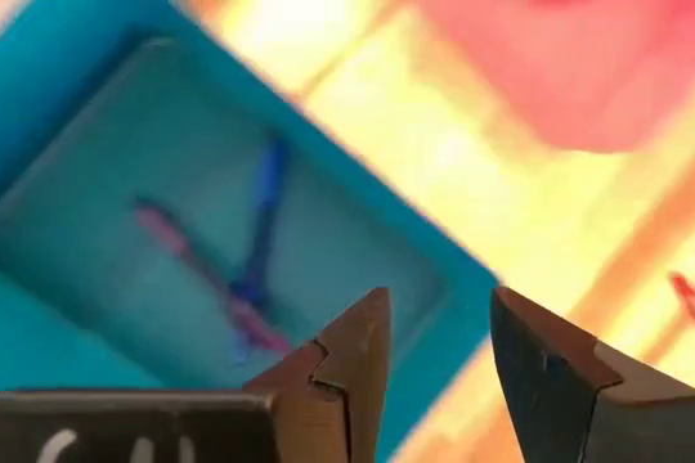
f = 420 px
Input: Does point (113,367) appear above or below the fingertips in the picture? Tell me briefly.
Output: Point (113,367) appears below the fingertips in the picture.
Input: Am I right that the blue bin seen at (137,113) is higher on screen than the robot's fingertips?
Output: Yes.
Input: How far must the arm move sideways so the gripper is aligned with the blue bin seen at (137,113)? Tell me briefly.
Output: Probably 16.8 cm to the left.
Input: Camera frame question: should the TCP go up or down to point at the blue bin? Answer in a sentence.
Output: Move the hand up.
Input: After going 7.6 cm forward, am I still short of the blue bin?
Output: yes
